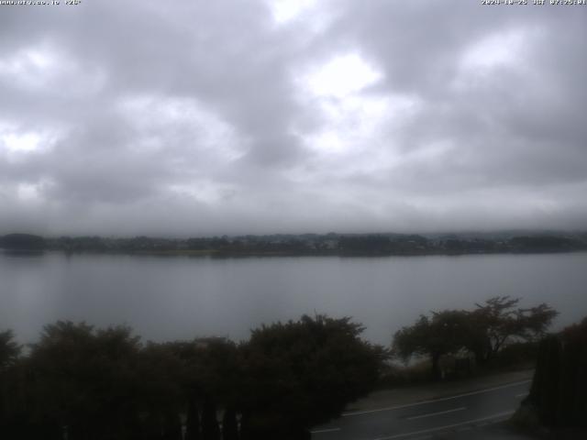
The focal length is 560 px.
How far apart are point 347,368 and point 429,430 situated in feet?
10.5

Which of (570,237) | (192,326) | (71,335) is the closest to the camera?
(71,335)

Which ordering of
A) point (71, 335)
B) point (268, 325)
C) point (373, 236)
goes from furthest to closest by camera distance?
point (373, 236), point (268, 325), point (71, 335)

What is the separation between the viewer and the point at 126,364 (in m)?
10.4

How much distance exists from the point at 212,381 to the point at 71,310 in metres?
11.4

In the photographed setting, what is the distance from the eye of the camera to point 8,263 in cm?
2341

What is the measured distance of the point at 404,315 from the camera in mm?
28312

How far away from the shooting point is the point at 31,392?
995cm

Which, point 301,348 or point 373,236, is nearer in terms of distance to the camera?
point 301,348

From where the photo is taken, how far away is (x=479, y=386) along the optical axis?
1892cm

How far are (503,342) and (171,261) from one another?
20218mm

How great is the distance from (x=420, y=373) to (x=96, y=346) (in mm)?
14192

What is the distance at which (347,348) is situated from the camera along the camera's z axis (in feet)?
41.5

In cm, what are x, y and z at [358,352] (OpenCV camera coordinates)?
(148, 303, 1272)

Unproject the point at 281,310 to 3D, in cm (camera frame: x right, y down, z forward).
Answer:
(-58, 424, 2608)

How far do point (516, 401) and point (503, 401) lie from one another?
36 centimetres

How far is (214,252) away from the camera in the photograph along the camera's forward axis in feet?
120

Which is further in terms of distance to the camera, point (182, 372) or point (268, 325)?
point (268, 325)

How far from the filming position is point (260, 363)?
39.0ft

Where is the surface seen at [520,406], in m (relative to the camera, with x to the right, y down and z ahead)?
(5.64, 4.63, 13.80)

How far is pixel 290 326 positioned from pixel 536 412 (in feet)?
19.8

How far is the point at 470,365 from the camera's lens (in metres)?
22.2

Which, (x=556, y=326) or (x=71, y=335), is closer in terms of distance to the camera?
(x=71, y=335)
